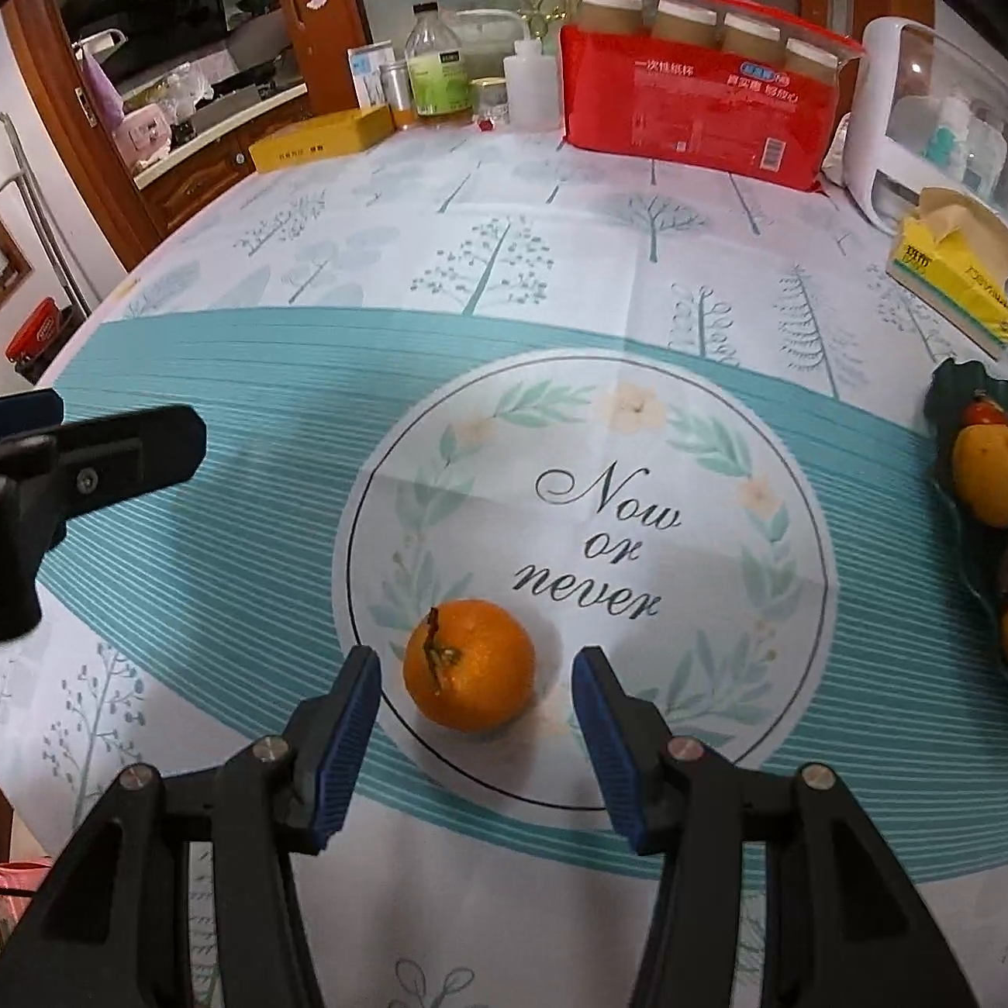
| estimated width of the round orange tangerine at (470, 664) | 3.8 cm. |
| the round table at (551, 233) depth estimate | 27.4 cm. |
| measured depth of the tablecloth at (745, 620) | 15.0 cm. |
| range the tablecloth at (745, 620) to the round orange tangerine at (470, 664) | 10.2 cm. |
